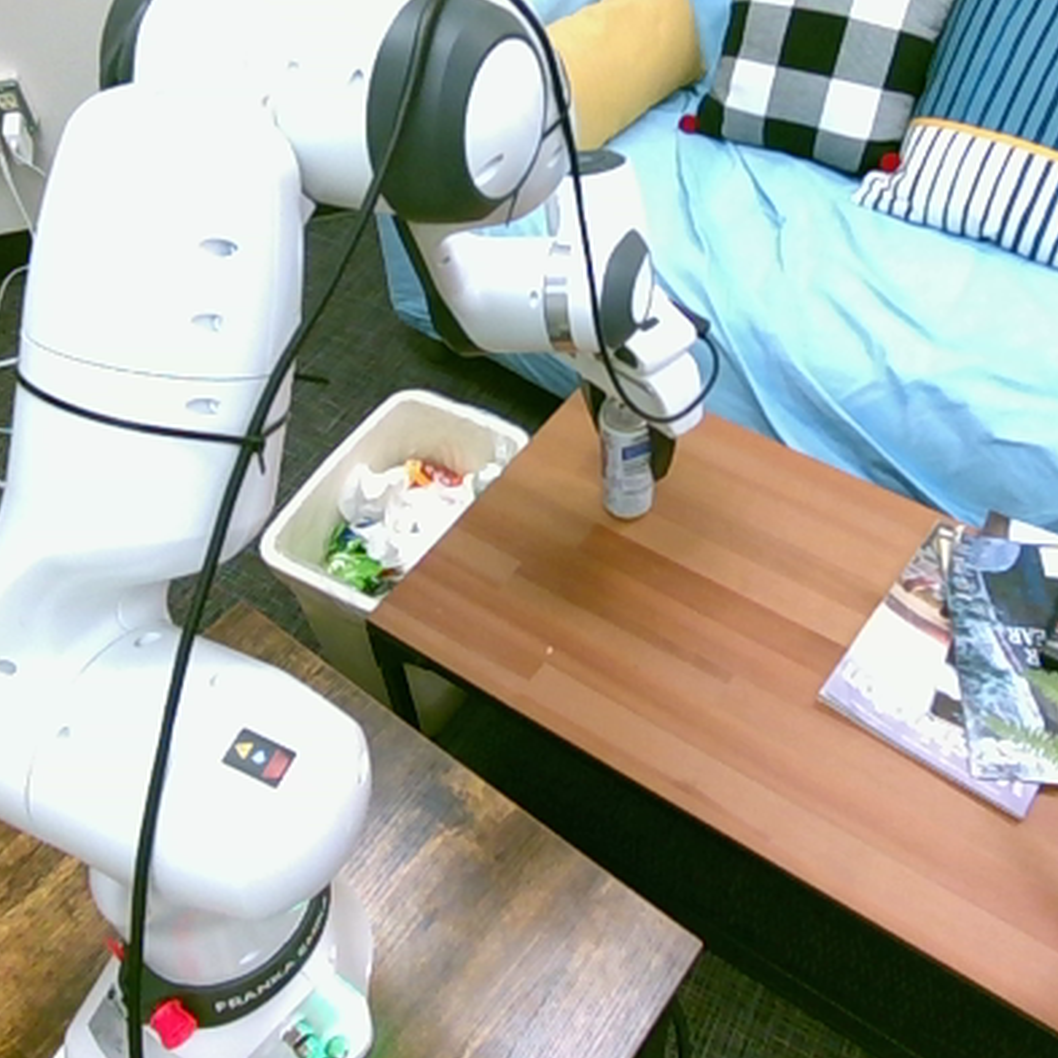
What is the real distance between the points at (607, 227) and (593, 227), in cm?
1.2
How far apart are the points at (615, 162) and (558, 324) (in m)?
0.146
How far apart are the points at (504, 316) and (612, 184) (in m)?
0.140
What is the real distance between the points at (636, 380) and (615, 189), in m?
0.196
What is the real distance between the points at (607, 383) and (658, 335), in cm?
11.5
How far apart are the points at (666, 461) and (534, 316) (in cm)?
28.6
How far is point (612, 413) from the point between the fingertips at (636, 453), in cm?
5.0
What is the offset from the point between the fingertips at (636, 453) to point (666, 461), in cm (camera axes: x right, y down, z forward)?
2.7, 0.7, -4.6
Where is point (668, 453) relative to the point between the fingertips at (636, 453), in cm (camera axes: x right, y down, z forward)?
2.9, -0.1, -5.3
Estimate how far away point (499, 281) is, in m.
0.852
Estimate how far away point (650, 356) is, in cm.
93.6
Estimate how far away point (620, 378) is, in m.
1.017
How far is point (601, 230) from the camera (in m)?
0.854
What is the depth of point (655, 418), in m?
0.999
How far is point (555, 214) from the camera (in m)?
0.896
